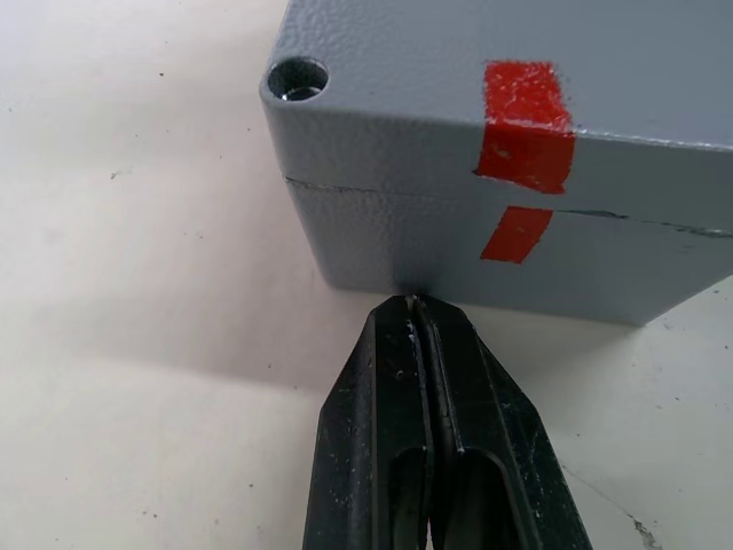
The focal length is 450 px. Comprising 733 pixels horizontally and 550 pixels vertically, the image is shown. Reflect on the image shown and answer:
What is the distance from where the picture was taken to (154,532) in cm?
8.2

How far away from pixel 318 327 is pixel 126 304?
45 mm

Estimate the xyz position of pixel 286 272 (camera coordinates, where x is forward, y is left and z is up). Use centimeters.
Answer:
(10.4, 1.9, 0.0)

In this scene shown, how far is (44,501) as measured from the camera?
86 mm

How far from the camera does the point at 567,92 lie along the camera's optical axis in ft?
0.172

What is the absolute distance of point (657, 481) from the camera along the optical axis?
0.270 feet

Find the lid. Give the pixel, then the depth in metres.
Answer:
(389,69), 0.055 metres

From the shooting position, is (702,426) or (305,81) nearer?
(305,81)

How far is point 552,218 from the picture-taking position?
62 millimetres

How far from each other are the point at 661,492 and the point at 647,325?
0.033m

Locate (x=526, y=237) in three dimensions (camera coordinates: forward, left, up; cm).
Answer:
(6.8, -2.4, 0.5)

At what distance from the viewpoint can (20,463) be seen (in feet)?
0.291

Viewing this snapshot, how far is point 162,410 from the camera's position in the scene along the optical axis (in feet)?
0.300

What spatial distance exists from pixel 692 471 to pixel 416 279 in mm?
63

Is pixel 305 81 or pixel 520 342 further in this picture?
pixel 520 342

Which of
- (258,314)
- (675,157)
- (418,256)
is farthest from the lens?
(258,314)

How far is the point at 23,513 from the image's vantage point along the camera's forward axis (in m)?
0.085

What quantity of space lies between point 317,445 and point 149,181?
0.089 meters
